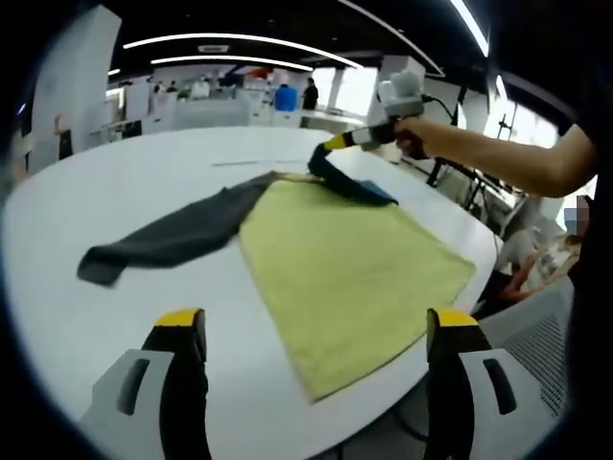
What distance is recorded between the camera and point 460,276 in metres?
0.283

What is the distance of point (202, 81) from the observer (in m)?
4.031

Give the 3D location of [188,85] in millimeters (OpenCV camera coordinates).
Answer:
(-3721, -4094, 4042)

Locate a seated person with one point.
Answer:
[551, 272]

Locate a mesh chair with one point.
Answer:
(536,335)

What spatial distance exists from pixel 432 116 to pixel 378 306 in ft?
17.268

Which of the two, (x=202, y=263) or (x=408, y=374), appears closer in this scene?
(x=408, y=374)

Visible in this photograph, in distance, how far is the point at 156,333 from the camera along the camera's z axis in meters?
0.065

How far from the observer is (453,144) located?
224mm

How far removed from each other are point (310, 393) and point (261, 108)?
8.271 feet

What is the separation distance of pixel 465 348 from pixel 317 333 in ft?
0.475

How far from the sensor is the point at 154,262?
0.194 meters

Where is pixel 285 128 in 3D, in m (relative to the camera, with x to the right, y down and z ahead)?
(-0.164, -0.546, 1.056)

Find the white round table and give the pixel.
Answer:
(116, 182)

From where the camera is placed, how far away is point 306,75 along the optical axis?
213.74 inches

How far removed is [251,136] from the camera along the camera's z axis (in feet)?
2.544

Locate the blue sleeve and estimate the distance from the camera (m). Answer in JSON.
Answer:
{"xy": [351, 187], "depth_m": 0.424}

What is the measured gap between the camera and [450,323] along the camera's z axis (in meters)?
0.076

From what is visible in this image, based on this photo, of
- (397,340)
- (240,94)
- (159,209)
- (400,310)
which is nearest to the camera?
(397,340)

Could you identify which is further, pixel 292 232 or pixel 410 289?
pixel 292 232

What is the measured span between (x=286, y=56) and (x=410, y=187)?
270.98 inches
